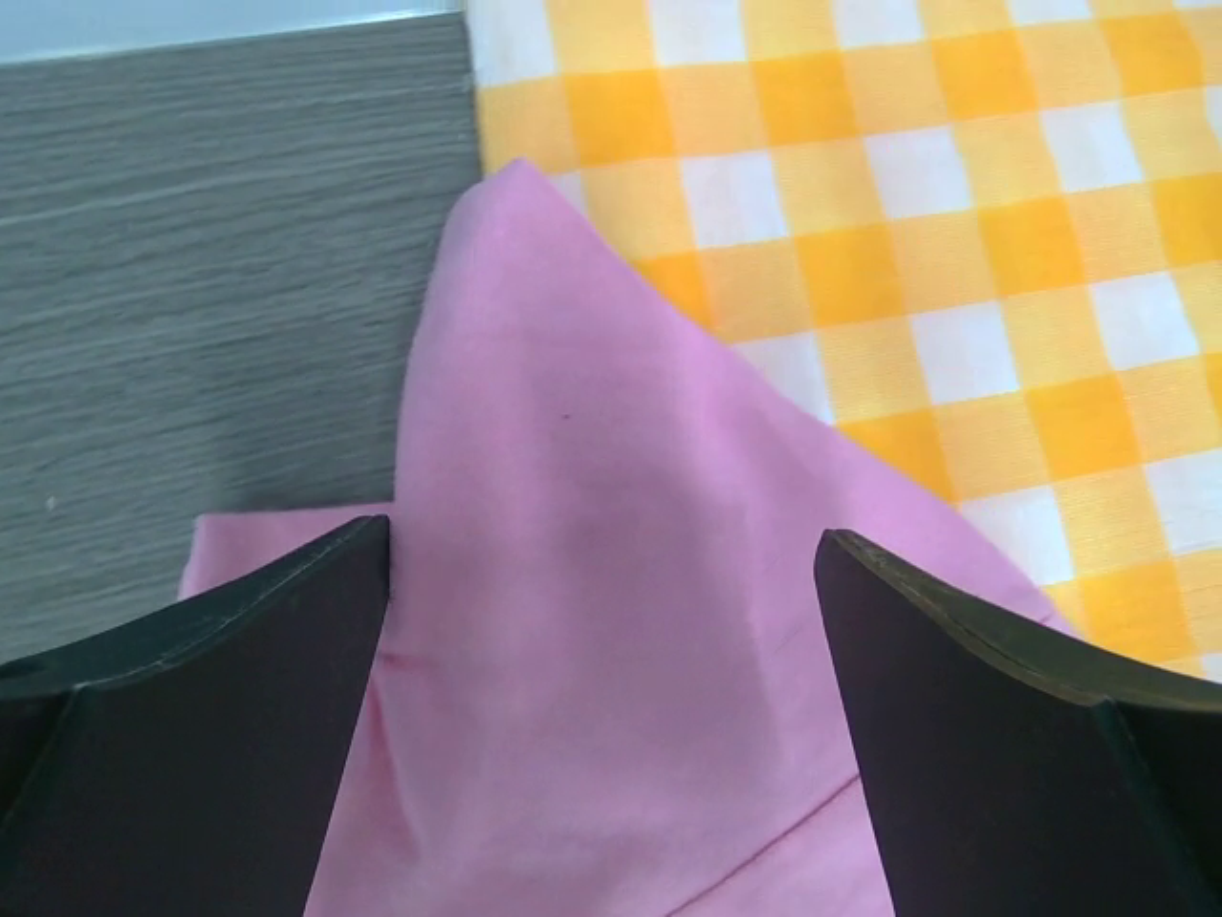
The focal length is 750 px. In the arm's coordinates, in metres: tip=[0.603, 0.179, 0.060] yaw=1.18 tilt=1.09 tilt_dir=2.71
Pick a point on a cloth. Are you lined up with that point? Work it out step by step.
Cloth: pixel (940, 209)
Spot straight below the gripper: (594, 557)
Offset right in the image: about 0.092 m
Offset up in the image: about 0.094 m
Image right, in the arm's axes = (cos(yaw), sin(yaw)) = (cos(1.18), sin(1.18)) = (0.381, 0.925)
Image up, in the arm's axes = (-sin(yaw), cos(yaw)) = (-0.925, 0.381)
Move = offset right * image right + offset up * image up = 0.092 * (0.381, 0.925) + 0.094 * (-0.925, 0.381) = (-0.052, 0.121) m
Target = tip + move = (0.603, 0.179) + (-0.052, 0.121) = (0.551, 0.300) m
Length of the move = sqrt((-0.052)^2 + 0.121^2) = 0.132 m
Lined up (within 0.02 m)? 0.132 >= 0.02, so no
